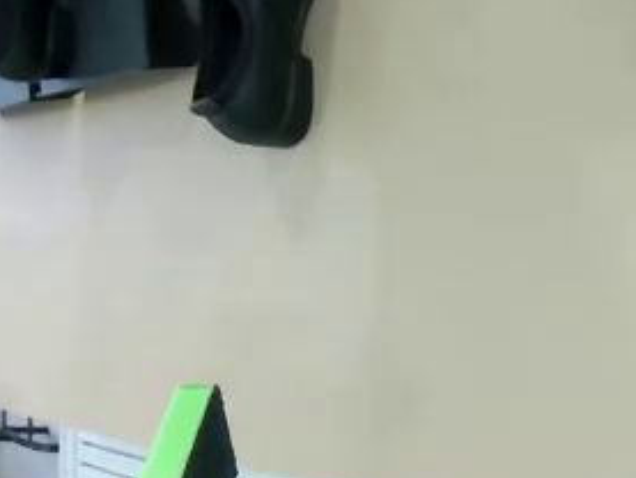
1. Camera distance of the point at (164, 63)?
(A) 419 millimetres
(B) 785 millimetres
(B) 785 millimetres
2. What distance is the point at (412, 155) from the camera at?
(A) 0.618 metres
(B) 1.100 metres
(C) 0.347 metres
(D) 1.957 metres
(A) 0.618 metres
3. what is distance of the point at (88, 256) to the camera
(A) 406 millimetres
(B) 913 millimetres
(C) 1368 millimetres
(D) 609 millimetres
(B) 913 millimetres
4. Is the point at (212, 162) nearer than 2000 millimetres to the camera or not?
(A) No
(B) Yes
(B) Yes
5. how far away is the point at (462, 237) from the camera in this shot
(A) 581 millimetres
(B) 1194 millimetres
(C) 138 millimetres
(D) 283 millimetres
(A) 581 millimetres
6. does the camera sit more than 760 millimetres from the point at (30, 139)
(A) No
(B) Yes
(B) Yes
